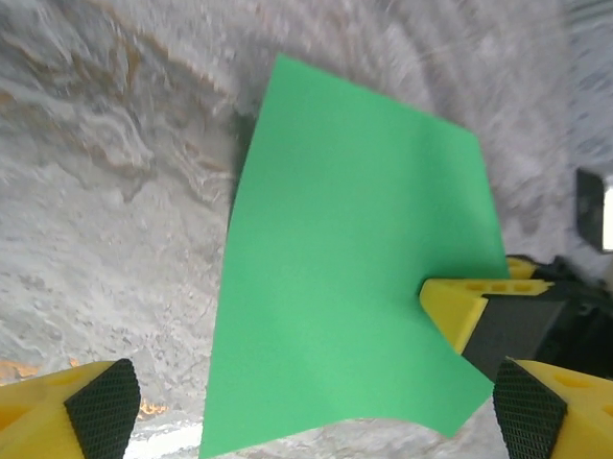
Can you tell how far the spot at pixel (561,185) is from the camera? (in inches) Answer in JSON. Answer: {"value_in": 25.8}
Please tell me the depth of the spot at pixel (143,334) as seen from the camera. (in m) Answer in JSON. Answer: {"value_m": 0.167}
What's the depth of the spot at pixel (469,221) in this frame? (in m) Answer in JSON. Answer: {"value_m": 0.221}
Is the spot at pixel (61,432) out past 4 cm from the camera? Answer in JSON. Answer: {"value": true}
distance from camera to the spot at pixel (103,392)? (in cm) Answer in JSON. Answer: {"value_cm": 8.1}
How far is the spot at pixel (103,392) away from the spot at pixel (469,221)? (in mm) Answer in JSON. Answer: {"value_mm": 194}
